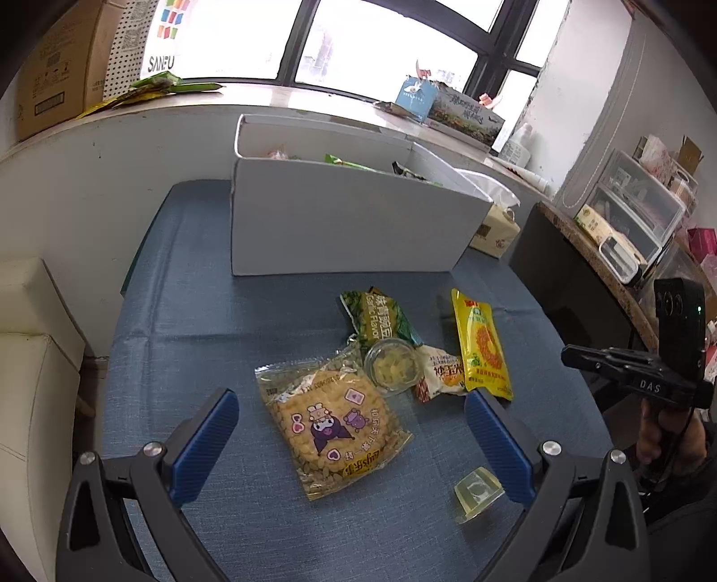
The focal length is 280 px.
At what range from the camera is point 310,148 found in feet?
1.170

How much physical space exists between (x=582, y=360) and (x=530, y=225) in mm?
669

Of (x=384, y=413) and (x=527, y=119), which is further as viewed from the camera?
(x=527, y=119)

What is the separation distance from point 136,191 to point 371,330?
1.469ft

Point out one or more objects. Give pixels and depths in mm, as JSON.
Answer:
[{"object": "cracker bag", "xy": [334, 421], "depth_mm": 172}, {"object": "small square jelly cup", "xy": [477, 492], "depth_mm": 150}, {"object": "white cardboard box", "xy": [350, 223], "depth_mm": 250}]

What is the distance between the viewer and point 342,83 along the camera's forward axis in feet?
2.387

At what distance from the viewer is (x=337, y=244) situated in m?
0.267

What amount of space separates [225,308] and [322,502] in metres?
0.176

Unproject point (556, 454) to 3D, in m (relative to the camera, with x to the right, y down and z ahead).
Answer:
(0.062, 0.044, 0.058)

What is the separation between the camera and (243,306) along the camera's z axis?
0.233 m

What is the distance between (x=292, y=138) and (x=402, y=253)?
0.234 m

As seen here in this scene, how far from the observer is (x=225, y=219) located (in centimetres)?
30.9

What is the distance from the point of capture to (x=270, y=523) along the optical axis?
129mm

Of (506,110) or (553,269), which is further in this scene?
(553,269)

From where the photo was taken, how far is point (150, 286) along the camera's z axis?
211 mm

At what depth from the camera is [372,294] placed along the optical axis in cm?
23.6

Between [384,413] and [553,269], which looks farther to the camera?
[553,269]

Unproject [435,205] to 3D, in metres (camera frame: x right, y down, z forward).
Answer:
(0.085, -0.109, 0.264)
